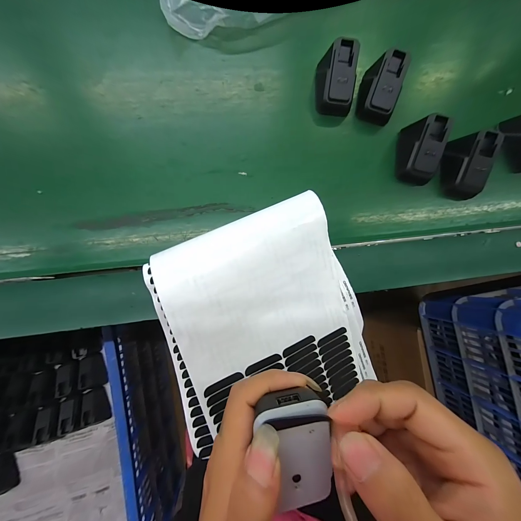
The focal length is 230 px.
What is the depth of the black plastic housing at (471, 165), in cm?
26.7
